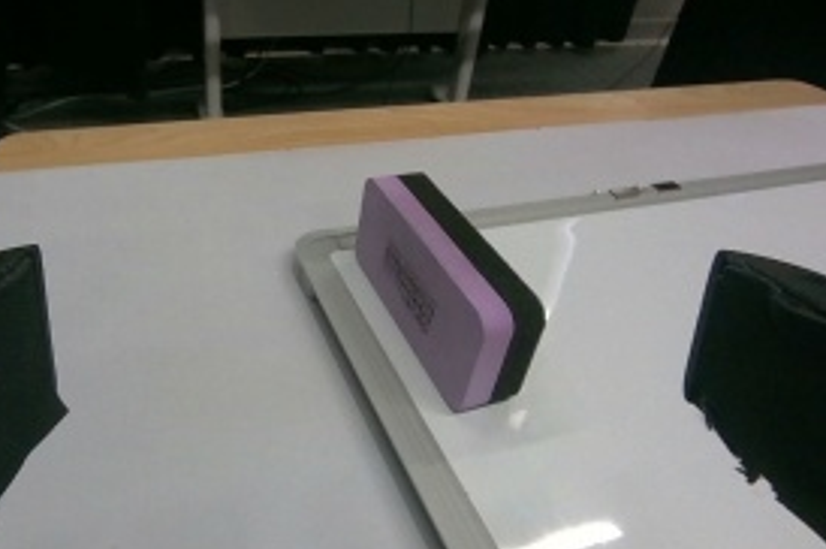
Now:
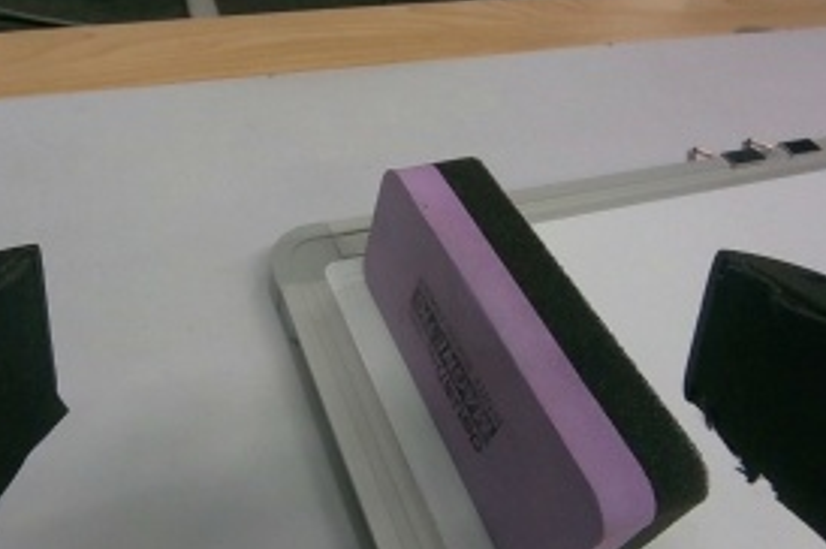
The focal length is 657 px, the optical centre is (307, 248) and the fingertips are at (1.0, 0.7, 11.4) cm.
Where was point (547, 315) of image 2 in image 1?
[459, 242]
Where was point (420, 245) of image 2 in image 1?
[388, 218]
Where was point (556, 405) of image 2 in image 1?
[460, 279]
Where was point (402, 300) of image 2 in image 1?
[379, 257]
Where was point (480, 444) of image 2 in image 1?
[426, 327]
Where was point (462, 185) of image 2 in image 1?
[414, 186]
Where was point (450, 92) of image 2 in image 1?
[419, 158]
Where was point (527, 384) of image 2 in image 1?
[446, 272]
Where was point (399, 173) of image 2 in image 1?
[375, 180]
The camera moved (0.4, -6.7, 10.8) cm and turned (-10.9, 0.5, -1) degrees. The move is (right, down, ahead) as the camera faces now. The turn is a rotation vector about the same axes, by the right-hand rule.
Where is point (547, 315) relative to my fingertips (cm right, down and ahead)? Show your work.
In image 1: (459, 242)
Lens distortion: small
Without the rotation = (459, 242) rotated by (10.9, -0.5, 1) degrees = (457, 118)
Parallax in y = 118 - 315 = -197 px
Pixels from centre = 118 - 248 = -130 px
Depth = (focal length · move down - pixels from centre · move ahead) / parallax = (657 · (-6.7) - (-130) · 10.8) / (-197) = (-4401.9 - (-1404)) / (-197) = -2997.9 / (-197) = 15.2 cm
Right of the camera = (x - centre x) · depth / focal length = (547 - 307) · 15.2 / 657 = 5.6 cm
Down from the camera = (y - centre y) · depth / focal length = (315 - 248) · 15.2 / 657 = 1.6 cm
From the fingertips = (right, down, depth) - fingertips = (5.6, 1.6, 15.2) - (1.0, 0.7, 11.4) = (4.6, 0.9, 3.8) cm
Is that point where the fingertips would close? no
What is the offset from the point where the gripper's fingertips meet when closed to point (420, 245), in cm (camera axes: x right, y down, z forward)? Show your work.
In image 1: (388, 218)
Lens distortion: small
Without the rotation = (388, 218) rotated by (10.9, -0.5, 1) degrees = (386, 92)
Parallax in y = 92 - 245 = -153 px
Pixels from centre = 92 - 248 = -156 px
Depth = (focal length · move down - pixels from centre · move ahead) / parallax = (657 · (-6.7) - (-156) · 10.8) / (-153) = (-4401.9 - (-1684.8)) / (-153) = -2717.1 / (-153) = 17.8 cm
Right of the camera = (x - centre x) · depth / focal length = (420 - 307) · 17.8 / 657 = 3.1 cm
Down from the camera = (y - centre y) · depth / focal length = (245 - 248) · 17.8 / 657 = -0.1 cm
From the fingertips = (right, down, depth) - fingertips = (3.1, -0.1, 17.8) - (1.0, 0.7, 11.4) = (2.1, -0.8, 6.4) cm
Is that point where the fingertips would close? no
